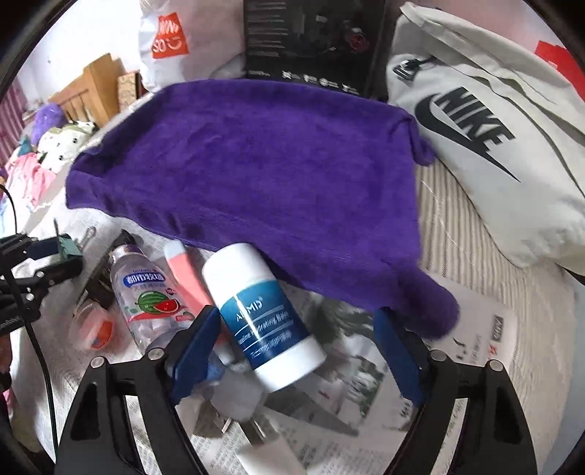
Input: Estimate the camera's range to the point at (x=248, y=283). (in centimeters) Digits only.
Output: 10.4
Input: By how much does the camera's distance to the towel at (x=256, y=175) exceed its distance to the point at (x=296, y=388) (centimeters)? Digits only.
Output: 6.8
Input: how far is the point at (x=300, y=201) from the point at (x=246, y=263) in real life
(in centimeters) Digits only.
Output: 7.7
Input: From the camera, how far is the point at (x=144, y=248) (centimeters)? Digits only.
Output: 14.8
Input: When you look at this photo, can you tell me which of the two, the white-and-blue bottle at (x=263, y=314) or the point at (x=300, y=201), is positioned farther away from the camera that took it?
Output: point at (x=300, y=201)
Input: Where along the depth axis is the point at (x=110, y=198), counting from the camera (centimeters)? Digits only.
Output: 14.1
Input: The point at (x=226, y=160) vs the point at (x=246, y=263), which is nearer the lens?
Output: point at (x=246, y=263)
